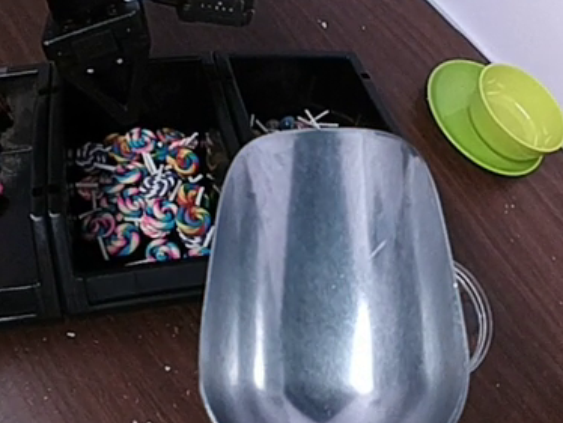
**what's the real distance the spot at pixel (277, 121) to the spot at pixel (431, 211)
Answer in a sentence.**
They're about 31.8 cm apart.

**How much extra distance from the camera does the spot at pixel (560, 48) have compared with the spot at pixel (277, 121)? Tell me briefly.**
7.6 cm, approximately.

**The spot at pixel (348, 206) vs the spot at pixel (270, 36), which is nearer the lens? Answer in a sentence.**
I'd say the spot at pixel (348, 206).

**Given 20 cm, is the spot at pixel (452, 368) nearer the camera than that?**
yes

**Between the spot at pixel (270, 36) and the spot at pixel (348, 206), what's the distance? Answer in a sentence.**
It's about 41.1 cm.

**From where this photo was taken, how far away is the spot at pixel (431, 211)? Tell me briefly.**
12.8 cm from the camera.

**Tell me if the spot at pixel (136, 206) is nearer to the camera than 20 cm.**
no

